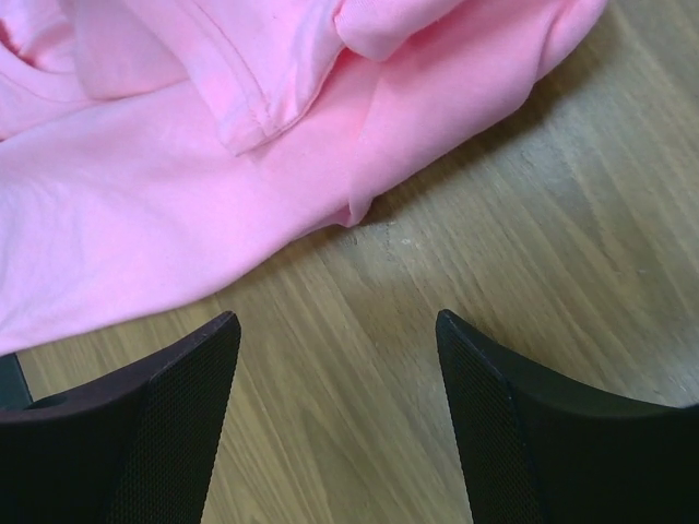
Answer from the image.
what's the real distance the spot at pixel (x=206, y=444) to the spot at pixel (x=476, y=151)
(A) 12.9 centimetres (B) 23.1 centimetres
A
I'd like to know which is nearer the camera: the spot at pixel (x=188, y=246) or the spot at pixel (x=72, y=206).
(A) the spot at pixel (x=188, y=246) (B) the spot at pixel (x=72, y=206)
A
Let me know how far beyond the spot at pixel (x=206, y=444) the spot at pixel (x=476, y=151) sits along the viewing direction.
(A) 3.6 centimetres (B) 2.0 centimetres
A
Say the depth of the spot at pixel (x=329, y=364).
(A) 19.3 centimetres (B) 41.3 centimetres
A
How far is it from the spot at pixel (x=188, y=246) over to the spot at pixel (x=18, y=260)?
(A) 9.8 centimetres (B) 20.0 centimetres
B
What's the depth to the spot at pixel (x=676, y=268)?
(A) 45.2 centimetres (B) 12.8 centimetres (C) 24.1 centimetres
B
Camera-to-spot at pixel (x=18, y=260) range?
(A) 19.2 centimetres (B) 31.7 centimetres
B
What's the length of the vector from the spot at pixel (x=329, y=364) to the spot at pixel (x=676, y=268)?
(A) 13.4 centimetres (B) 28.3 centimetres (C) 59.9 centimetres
A
